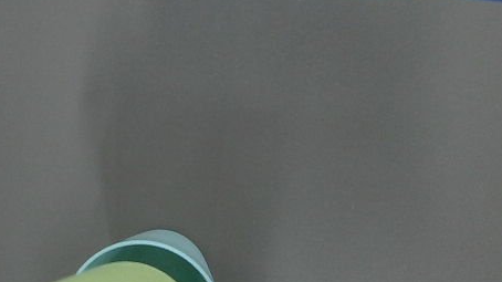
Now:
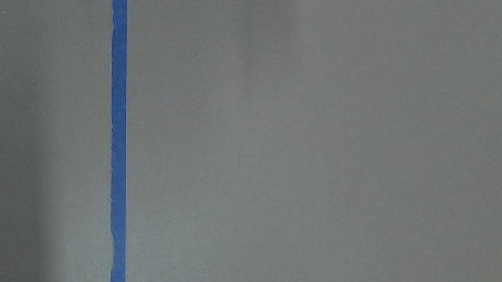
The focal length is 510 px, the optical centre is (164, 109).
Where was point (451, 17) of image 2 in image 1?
out of view
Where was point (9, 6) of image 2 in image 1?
[416, 35]
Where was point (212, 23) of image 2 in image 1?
out of view
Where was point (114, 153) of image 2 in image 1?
out of view
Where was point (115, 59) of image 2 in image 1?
out of view
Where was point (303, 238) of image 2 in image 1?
out of view
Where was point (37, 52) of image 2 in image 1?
[441, 87]
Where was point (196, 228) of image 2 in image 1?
out of view
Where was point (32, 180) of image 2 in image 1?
[420, 225]
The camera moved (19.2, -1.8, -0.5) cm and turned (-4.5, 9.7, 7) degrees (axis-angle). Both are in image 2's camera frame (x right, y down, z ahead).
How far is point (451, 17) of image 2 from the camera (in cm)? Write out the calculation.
In image 1: out of view, so can't triangulate
Depth ≈ 35.2 cm
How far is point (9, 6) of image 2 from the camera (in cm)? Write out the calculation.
In image 1: (416, 35)
Lens distortion: small
Corrected for the turn = (416, 35) rotated by (4.5, -9.7, -7) degrees = (307, -24)
Shift in x = 307 - 9 = 298 px
Pixels from centre = 307 - 164 = 143 px
Depth = (focal length * move right - pixels from centre * move ahead) / shift = (510 * 19.2 - 143 * (-0.5)) / 298 = (9792 - (-71.5)) / 298 = 9863.5 / 298 = 33.1 cm
